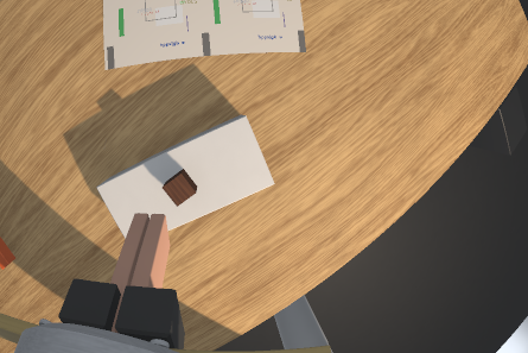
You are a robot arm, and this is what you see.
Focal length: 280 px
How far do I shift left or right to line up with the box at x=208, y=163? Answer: 0.018 metres to the right
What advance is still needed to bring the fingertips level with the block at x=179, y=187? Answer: 0.092 metres
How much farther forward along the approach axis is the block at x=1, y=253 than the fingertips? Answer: 0.084 metres
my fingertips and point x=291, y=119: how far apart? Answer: 0.203 metres
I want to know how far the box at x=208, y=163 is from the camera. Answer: 0.246 metres
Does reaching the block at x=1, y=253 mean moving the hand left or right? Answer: left
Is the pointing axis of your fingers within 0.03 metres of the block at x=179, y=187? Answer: no
